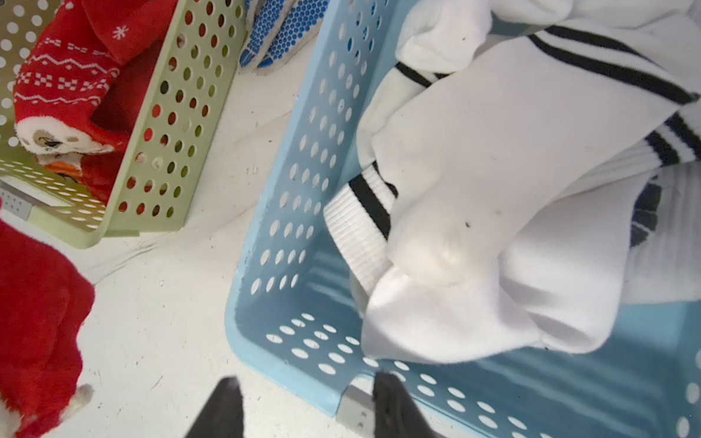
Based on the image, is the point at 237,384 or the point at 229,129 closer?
the point at 237,384

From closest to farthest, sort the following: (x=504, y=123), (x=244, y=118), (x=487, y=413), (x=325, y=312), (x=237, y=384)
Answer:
(x=237, y=384) → (x=504, y=123) → (x=487, y=413) → (x=325, y=312) → (x=244, y=118)

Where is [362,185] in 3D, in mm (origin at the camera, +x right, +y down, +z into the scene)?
(6, -19, 230)

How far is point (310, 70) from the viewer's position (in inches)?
7.48

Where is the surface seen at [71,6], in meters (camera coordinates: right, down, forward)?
(-0.196, -0.139, 0.242)

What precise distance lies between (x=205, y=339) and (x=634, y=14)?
0.321m

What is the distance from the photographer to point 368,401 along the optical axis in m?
0.182

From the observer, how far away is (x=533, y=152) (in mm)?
175

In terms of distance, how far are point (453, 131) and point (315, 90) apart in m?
0.070

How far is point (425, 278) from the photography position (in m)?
0.189

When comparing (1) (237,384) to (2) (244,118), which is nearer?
(1) (237,384)

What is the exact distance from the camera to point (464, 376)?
243 mm

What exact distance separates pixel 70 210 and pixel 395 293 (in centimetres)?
21.6

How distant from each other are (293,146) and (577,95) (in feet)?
0.427

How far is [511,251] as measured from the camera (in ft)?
0.623

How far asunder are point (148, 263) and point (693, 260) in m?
0.323

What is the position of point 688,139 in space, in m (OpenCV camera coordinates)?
(0.155, -0.036, 0.201)

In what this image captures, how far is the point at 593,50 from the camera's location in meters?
0.190

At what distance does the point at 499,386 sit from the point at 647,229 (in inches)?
4.17

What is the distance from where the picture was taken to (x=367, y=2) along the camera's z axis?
219mm

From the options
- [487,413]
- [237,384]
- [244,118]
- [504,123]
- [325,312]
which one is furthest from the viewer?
[244,118]

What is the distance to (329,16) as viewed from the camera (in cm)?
19.0

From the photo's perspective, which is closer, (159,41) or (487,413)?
(487,413)
